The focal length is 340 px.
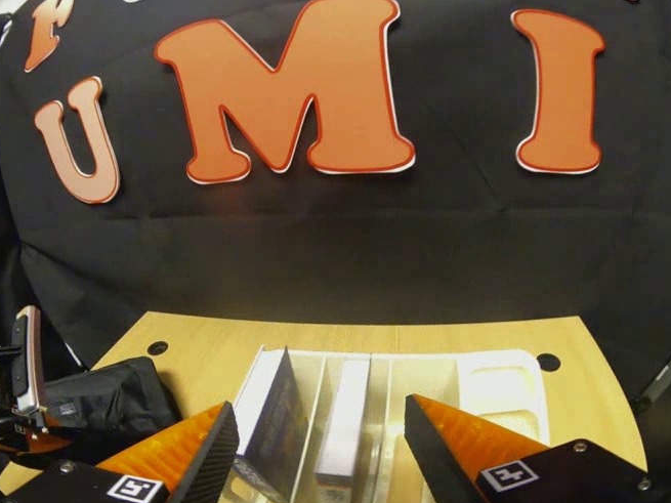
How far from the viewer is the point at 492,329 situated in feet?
2.07

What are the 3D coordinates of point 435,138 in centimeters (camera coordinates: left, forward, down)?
(-14.5, 42.8, -18.1)

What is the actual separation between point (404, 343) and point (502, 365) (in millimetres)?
311

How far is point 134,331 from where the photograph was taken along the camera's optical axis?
28.76 inches

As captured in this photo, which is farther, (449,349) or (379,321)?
(379,321)

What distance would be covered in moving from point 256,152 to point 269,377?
36.4 cm

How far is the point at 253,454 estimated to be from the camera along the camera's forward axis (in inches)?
9.00

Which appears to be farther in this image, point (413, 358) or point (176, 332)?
point (176, 332)

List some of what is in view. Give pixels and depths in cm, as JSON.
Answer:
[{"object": "bookshelf", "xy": [499, 386], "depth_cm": 31.2}, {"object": "black cloth wall", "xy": [366, 263], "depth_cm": 59.2}, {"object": "blue book", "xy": [274, 422], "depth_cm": 29.2}, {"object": "schoolbag", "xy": [105, 396], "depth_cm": 40.6}]

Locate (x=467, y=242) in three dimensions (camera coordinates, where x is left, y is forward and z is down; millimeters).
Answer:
(-226, 531, -19)

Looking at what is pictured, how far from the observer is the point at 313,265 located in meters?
0.61

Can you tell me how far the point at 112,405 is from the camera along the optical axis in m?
0.39

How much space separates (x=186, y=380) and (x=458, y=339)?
55.7 cm

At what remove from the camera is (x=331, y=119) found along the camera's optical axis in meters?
0.43

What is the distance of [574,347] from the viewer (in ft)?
1.77

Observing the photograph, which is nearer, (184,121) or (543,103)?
(543,103)

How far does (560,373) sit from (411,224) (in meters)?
0.45

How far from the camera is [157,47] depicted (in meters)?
0.37
